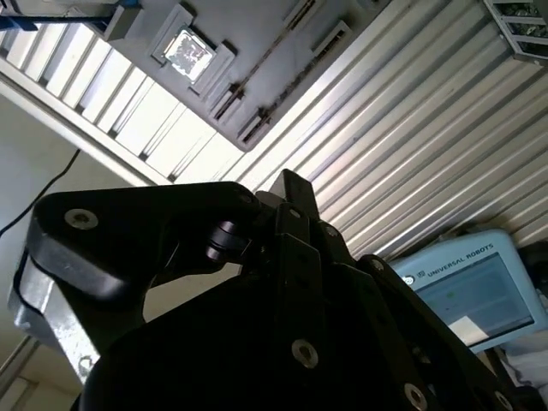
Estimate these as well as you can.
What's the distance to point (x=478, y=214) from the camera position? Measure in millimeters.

From the viewpoint of this photo, point (x=478, y=214) is 409 millimeters away.

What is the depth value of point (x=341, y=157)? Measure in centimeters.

The camera sees point (x=341, y=157) at a depth of 37.7 centimeters.

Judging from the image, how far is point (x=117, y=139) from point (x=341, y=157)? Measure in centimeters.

The distance separating point (x=117, y=139) and point (x=341, y=157) is roughly 24.8 centimeters.

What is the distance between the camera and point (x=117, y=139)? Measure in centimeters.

The camera sees point (x=117, y=139) at a depth of 37.2 centimeters.

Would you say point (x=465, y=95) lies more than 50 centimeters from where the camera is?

No.

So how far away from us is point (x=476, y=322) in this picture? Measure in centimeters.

The distance from the camera to point (x=476, y=322) is 46.0 centimeters.

